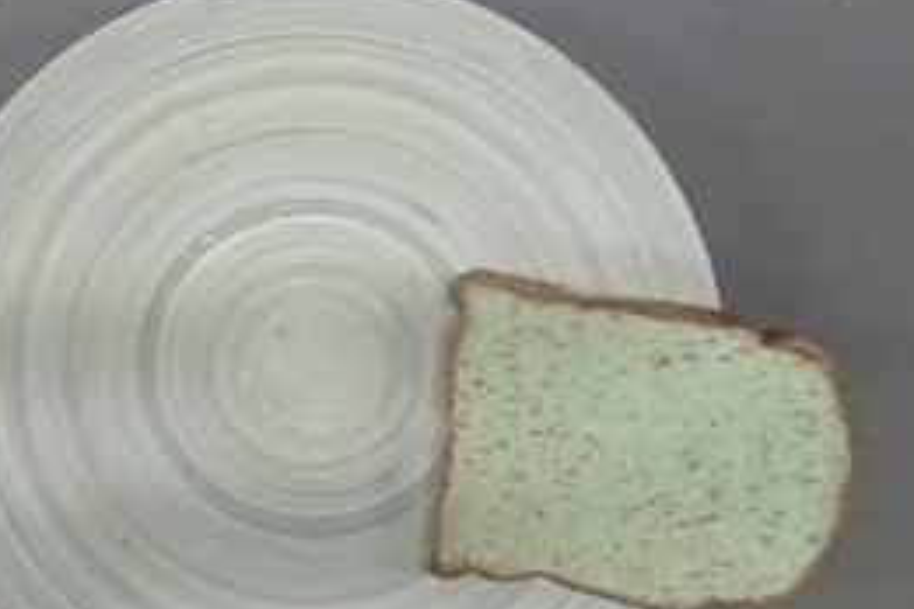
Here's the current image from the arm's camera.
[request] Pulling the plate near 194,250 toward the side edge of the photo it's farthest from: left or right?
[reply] right
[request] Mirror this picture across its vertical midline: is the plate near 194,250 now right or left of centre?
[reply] right
